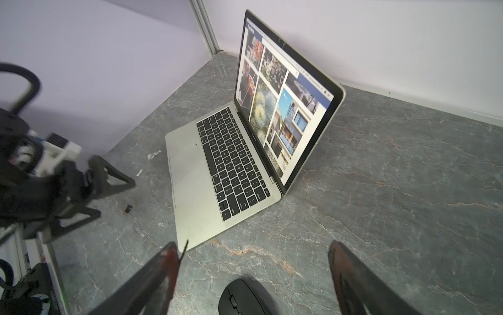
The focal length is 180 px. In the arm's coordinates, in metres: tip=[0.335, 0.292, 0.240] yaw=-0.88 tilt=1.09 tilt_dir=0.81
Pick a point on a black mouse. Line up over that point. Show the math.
Black mouse: at (238, 302)
Where the gripper would land: (285, 275)
Gap right in the picture ≈ -0.069 m
Gap up in the picture ≈ -0.031 m
Picture right, in the arm's axes = (cos(yaw), sin(yaw)) = (cos(-0.88), sin(-0.88)) = (0.637, -0.771)
Picture up, in the arm's axes = (-sin(yaw), cos(yaw)) = (0.771, 0.637)
Move = gap right × picture right + gap up × picture up = -0.069 × (0.637, -0.771) + (-0.031) × (0.771, 0.637) = (-0.068, 0.033) m
New position = tip + move = (0.335, 0.292) + (-0.068, 0.033) = (0.267, 0.325) m
Distance to move = √((-0.068)² + 0.033²) = 0.076 m
Lined up before the move (within 0.02 m)? 0.076 ≥ 0.02, so no
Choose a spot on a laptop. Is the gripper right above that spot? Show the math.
Laptop: at (238, 154)
Where the gripper would land: (285, 275)
Gap right in the picture ≈ -0.086 m
Gap up in the picture ≈ 0.221 m
Picture right, in the arm's axes = (cos(yaw), sin(yaw)) = (cos(-0.88), sin(-0.88)) = (0.637, -0.771)
Picture up, in the arm's axes = (-sin(yaw), cos(yaw)) = (0.771, 0.637)
Move = gap right × picture right + gap up × picture up = -0.086 × (0.637, -0.771) + 0.221 × (0.771, 0.637) = (0.116, 0.207) m
New position = tip + move = (0.335, 0.292) + (0.116, 0.207) = (0.451, 0.499) m
Distance to move = √(0.116² + 0.207²) = 0.237 m
Lined up (within 0.02 m)? 0.237 ≥ 0.02, so no
